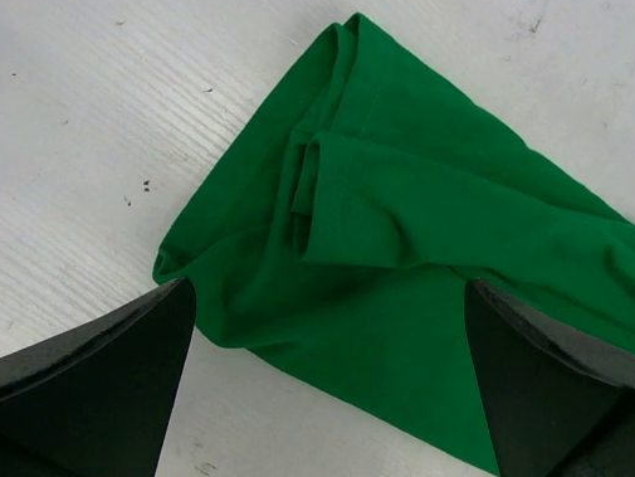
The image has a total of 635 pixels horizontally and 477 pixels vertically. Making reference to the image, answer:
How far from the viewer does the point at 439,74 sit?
0.780 ft

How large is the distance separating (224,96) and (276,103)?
0.02 m

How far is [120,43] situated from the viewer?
0.22 metres

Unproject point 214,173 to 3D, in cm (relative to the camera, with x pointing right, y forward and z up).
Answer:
(-4.6, 22.4, 2.9)

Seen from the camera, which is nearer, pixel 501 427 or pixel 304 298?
pixel 501 427

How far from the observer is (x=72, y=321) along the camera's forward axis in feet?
0.73

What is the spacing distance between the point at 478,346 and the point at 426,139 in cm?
13.1

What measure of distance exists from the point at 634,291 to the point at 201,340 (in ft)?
0.71

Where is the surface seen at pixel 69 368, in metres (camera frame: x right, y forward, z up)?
(-0.042, 0.086, -0.022)

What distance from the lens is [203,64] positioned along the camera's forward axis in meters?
0.22

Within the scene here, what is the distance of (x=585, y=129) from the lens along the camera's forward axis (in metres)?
0.26

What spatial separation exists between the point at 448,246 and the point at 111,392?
0.563ft

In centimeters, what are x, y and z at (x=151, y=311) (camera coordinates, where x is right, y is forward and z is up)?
(-3.9, 11.9, -1.7)

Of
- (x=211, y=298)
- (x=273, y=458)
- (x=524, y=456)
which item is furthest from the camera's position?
(x=273, y=458)

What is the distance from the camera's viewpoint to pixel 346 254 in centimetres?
23.0

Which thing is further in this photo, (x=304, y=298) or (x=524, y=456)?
(x=304, y=298)

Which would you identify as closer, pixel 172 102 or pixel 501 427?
pixel 501 427

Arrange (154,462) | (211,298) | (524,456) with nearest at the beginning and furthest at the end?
(524,456) < (154,462) < (211,298)

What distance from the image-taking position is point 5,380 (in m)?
0.08

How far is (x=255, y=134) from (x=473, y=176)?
0.347 ft

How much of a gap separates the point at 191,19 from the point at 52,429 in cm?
19.1

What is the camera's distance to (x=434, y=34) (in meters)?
0.24

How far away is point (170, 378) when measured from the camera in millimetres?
132
